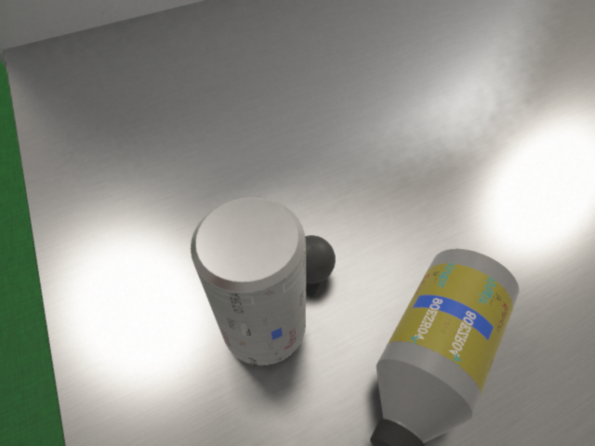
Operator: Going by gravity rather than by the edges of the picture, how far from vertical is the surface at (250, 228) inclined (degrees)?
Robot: 90°
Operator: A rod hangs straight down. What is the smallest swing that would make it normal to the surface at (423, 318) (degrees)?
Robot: 36°
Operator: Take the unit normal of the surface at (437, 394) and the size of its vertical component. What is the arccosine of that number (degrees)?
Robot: 37°
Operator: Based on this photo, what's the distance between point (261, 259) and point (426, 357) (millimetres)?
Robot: 117mm
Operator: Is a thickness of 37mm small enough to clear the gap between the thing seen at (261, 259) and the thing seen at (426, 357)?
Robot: yep
